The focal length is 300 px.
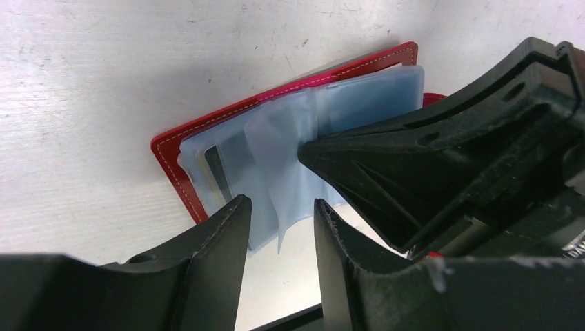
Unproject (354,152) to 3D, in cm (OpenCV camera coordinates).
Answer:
(3.2, -0.9, 15.2)

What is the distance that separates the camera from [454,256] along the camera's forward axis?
136 mm

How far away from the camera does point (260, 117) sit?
0.15 m

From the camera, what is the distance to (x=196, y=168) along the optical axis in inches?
6.00

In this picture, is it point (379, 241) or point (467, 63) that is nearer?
point (467, 63)

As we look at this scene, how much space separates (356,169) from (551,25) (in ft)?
0.73

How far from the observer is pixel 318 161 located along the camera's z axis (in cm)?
17.1

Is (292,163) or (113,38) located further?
(292,163)

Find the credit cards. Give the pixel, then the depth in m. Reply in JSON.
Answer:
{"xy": [218, 172], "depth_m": 0.158}

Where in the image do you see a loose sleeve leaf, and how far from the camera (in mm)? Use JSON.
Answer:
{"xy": [272, 179], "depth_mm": 179}

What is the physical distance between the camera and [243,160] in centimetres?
16.2

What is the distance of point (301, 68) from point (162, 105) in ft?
0.24

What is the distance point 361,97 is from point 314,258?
0.16 metres

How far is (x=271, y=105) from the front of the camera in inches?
6.22

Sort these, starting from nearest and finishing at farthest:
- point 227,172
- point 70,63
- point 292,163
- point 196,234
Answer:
point 196,234, point 70,63, point 227,172, point 292,163

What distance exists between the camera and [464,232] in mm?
125

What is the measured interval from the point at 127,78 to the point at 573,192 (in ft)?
0.55

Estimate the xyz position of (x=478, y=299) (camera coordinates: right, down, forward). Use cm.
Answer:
(1.9, 1.3, 3.0)

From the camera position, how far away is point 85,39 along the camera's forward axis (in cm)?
11.4
